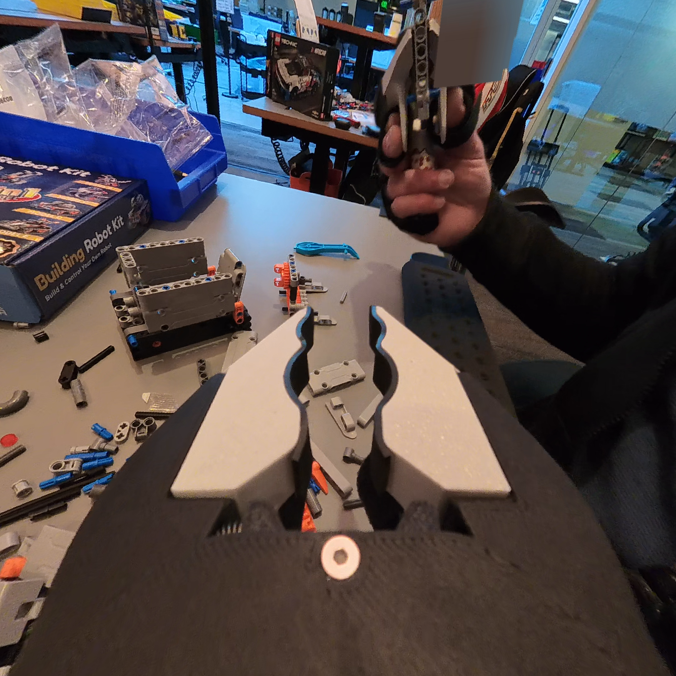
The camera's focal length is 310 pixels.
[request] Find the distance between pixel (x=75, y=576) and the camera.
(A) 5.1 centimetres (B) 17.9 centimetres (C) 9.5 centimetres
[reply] A
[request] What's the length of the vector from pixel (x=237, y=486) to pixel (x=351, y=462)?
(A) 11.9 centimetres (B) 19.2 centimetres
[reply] B
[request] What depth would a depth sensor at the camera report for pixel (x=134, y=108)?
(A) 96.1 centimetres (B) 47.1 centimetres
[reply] B
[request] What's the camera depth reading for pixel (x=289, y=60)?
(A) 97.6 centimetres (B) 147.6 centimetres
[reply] B
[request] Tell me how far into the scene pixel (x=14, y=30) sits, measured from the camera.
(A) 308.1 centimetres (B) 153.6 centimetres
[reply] B
